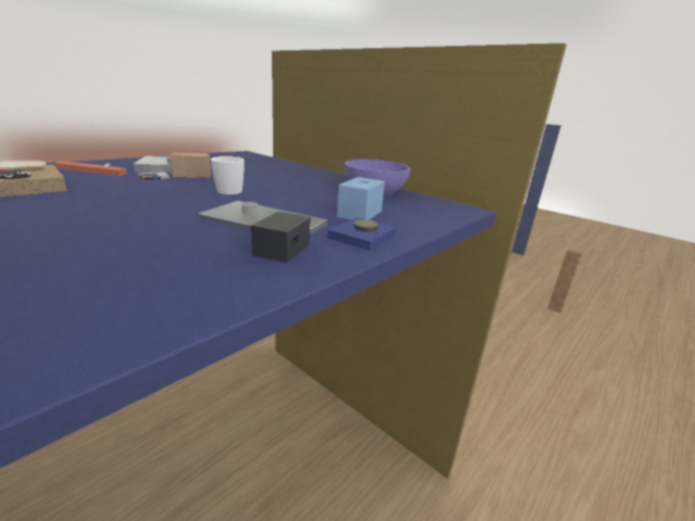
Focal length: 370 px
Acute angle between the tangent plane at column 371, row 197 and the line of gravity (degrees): 0°
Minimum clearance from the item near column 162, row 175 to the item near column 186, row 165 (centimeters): 1.0 cm
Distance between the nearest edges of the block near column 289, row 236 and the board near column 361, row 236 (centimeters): 3.8 cm
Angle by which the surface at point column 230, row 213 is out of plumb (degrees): 90°
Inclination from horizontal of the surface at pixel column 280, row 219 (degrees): 0°
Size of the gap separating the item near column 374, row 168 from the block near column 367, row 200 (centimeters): 5.6 cm
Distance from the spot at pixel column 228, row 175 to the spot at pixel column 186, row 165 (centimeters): 17.6 cm
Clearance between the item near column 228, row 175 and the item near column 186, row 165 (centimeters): 9.8 cm
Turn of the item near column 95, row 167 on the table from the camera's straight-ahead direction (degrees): 81°
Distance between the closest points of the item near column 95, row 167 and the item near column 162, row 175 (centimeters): 3.9 cm
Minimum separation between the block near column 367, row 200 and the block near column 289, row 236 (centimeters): 13.9 cm
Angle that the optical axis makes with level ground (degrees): 24°
